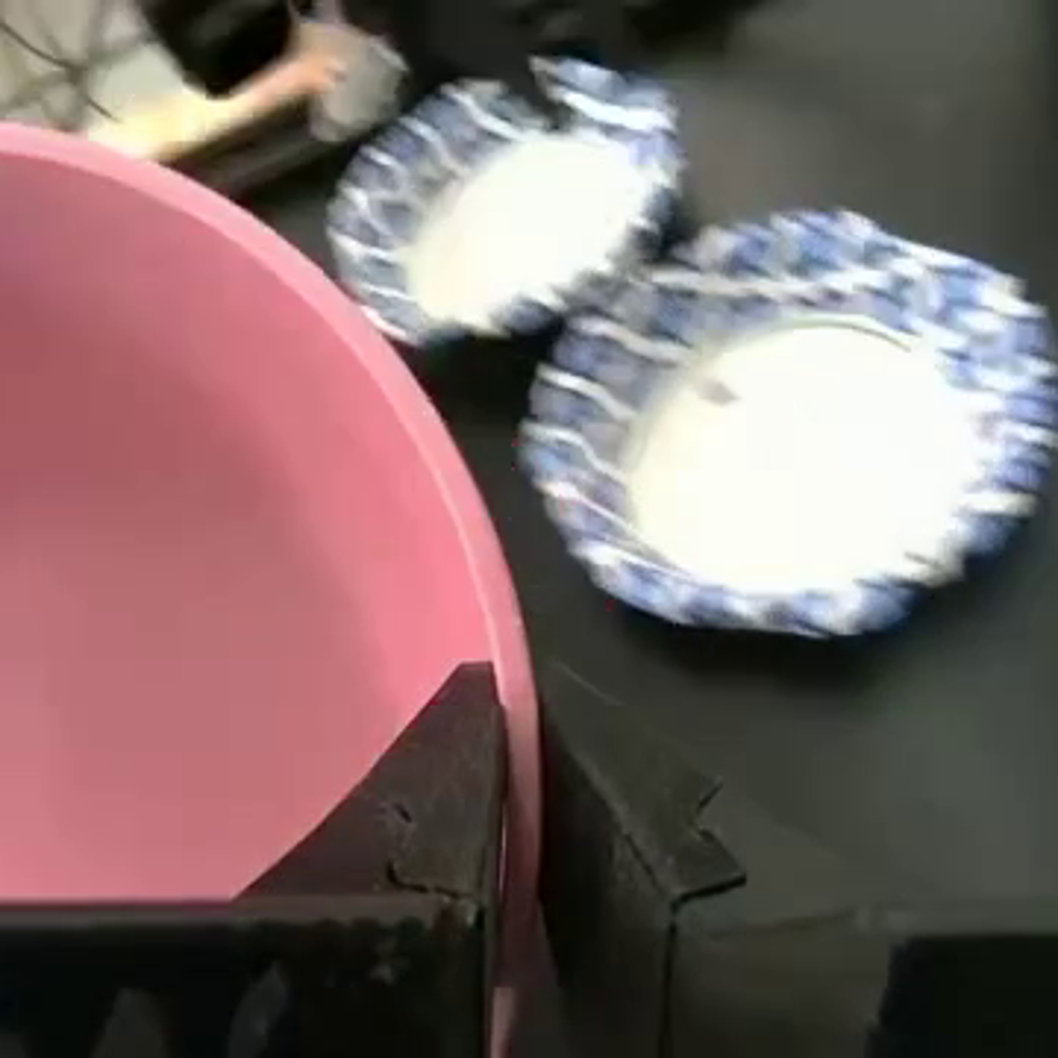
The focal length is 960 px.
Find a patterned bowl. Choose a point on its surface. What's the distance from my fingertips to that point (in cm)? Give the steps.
Where the fingertips would meet: pixel (514, 706), depth ≈ 11.0 cm
Patterned bowl: pixel (792, 424), depth ≈ 39.7 cm
Forward = object depth - fingertip depth = 39.7 - 11.0 = 28.7 cm
Right of the fingertips ≈ 14.3 cm
Down from the fingertips ≈ -6.7 cm
Distance = sqrt(forward^2 + right^2 + down^2) = sqrt(28.7^2 + 14.3^2 + (-6.7)^2) = 32.8 cm
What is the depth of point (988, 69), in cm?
44.3
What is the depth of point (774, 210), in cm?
45.5
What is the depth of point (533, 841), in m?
0.09
